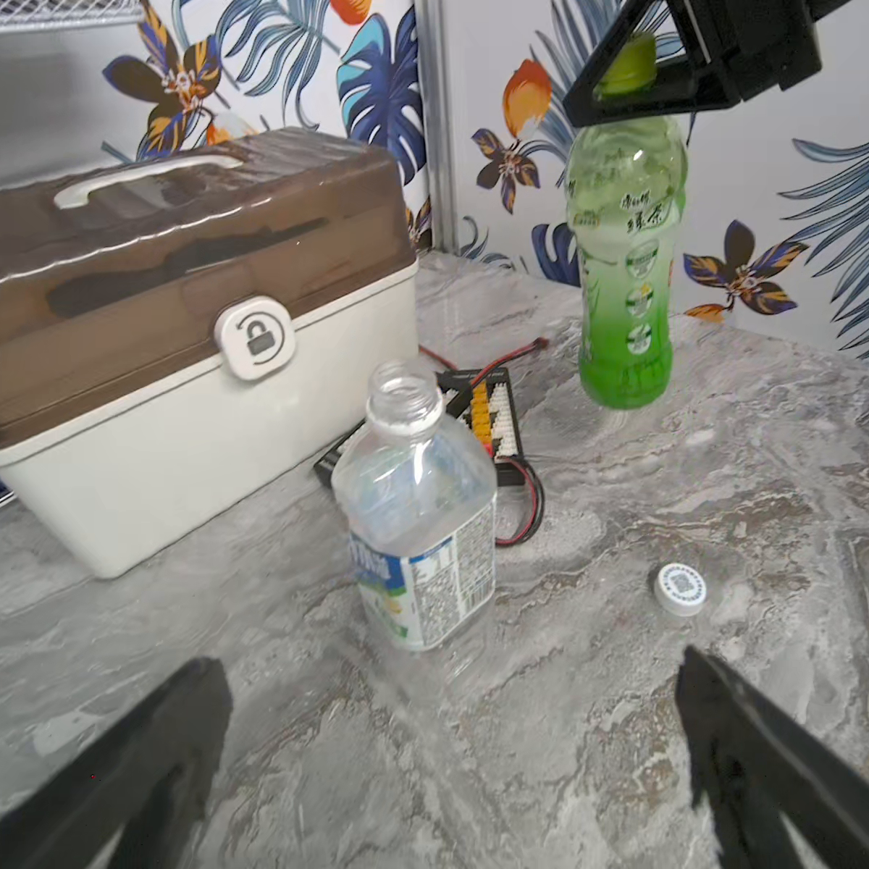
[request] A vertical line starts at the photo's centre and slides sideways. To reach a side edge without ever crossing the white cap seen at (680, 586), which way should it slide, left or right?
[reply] Left
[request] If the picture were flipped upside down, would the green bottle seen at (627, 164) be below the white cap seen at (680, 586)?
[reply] Yes
